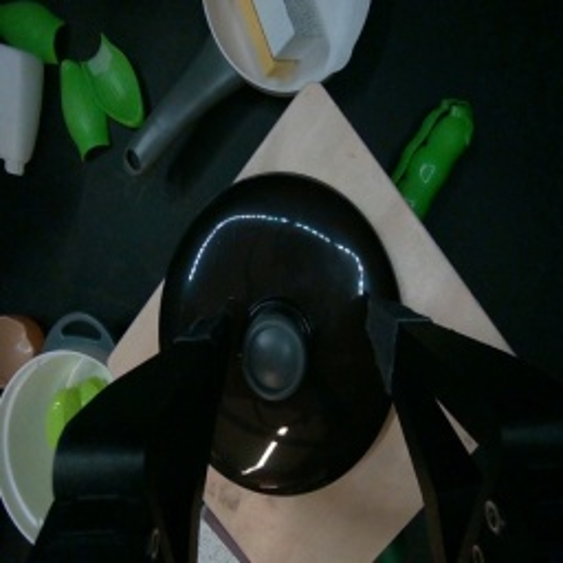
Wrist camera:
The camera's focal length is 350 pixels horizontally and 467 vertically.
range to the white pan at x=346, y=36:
24.2 centimetres.
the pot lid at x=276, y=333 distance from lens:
13.4 centimetres.
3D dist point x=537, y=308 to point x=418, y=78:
15.8 centimetres.
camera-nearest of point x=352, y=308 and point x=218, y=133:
Point x=352, y=308.
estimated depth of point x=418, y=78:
25.3 centimetres.
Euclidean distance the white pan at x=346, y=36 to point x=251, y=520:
23.9 centimetres.
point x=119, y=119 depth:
26.6 centimetres.
